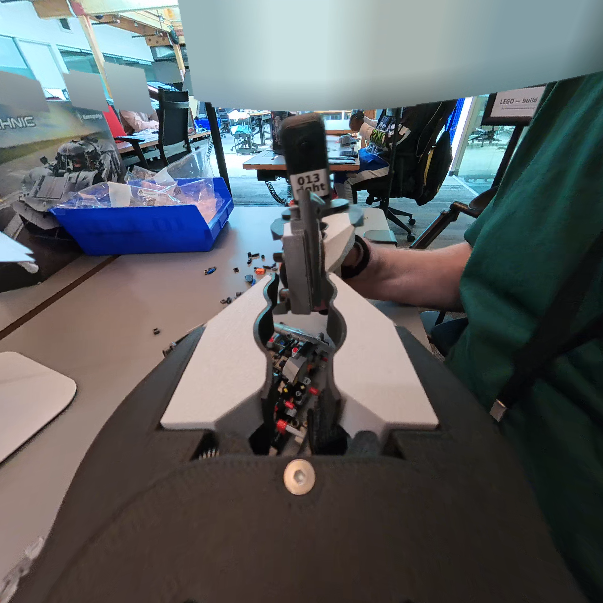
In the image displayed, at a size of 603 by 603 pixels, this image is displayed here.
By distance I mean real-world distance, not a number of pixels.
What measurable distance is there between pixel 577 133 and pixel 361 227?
432 mm

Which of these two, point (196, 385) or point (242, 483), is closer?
point (242, 483)

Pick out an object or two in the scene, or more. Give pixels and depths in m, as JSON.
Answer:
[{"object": "grey panel", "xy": [298, 270], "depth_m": 0.144}, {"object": "blue bin", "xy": [147, 225], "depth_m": 0.492}, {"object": "dark Lego assembly", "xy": [293, 378], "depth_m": 0.234}, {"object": "table", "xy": [130, 310], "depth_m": 0.392}]

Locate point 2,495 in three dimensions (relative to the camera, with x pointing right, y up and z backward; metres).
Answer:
(-0.246, -0.160, -0.208)

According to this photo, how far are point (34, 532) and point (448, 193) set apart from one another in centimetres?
385.2

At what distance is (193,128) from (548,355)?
365.1cm

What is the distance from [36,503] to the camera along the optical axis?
0.20m

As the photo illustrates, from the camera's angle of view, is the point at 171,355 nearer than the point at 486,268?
Yes

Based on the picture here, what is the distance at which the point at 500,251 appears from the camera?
0.24 metres

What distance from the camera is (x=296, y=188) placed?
0.28m

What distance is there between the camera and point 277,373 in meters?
0.25

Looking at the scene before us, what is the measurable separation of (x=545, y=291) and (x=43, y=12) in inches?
331.73

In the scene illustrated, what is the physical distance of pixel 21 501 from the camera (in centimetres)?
20.5

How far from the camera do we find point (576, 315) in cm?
17.2

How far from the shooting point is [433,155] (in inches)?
73.51

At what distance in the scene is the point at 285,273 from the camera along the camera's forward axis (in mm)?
148

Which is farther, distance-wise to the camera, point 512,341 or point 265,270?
point 265,270

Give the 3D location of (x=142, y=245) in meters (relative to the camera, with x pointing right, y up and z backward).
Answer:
(-0.330, 0.116, -0.524)
